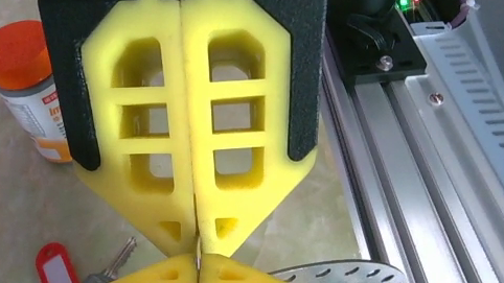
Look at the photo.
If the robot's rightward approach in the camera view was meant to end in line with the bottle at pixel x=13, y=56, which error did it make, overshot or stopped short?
overshot

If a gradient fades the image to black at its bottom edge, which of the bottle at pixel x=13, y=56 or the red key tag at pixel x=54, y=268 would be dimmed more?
the red key tag

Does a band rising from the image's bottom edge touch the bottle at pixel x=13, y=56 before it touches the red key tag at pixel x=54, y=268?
no

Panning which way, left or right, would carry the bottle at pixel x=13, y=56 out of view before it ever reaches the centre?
right

